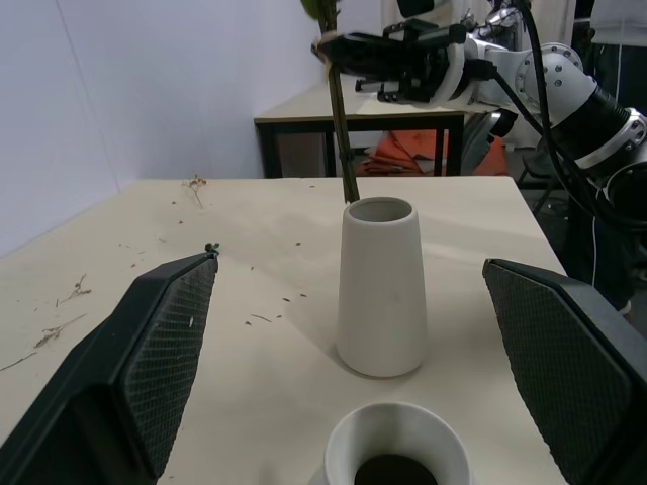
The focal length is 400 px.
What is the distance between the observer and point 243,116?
44.64 inches

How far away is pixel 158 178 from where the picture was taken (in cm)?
85.8

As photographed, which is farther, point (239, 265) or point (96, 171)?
point (96, 171)

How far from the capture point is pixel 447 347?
36.1 centimetres

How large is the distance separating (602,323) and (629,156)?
13.93 inches

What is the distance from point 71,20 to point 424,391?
2.534 feet

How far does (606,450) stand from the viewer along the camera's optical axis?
0.203 ft

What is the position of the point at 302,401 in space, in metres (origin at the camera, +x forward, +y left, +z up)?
(0.316, 0.016, -0.125)

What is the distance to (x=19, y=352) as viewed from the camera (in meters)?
0.39

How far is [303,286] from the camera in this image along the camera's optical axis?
1.530ft

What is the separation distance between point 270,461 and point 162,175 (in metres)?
0.73

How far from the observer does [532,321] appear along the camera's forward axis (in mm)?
81

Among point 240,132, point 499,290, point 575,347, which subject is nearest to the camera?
point 575,347

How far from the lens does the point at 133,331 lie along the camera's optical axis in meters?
0.06

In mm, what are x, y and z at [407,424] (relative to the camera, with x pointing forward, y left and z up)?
(175, -37, -80)

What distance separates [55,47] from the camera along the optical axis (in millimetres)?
630

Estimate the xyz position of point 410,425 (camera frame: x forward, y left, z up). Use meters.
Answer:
(0.175, -0.039, -0.080)

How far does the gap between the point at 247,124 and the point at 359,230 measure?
0.96 m

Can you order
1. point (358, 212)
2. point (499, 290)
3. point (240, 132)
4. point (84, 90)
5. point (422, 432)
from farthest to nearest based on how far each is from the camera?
1. point (240, 132)
2. point (84, 90)
3. point (358, 212)
4. point (422, 432)
5. point (499, 290)

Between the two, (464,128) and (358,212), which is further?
(464,128)

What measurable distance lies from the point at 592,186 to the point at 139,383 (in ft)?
1.35

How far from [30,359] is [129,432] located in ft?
1.37

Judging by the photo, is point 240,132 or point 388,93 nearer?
point 388,93
